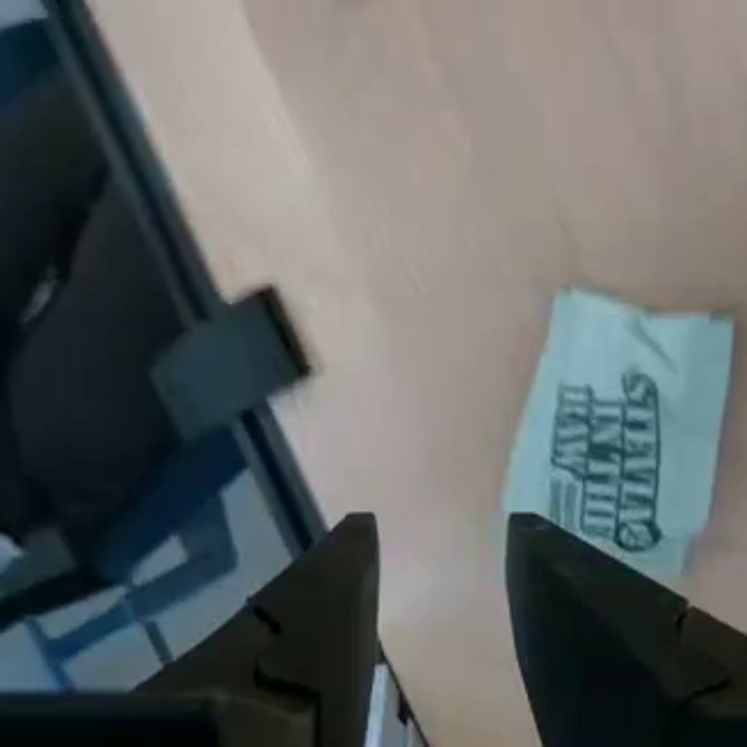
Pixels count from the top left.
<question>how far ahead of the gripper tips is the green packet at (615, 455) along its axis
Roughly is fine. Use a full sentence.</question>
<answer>The remaining forward travel before the fingers are even with the green packet at (615, 455) is 3 cm.</answer>
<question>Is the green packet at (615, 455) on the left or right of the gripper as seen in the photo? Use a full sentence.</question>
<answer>With the gripper as reference, the green packet at (615, 455) sits to the right.</answer>
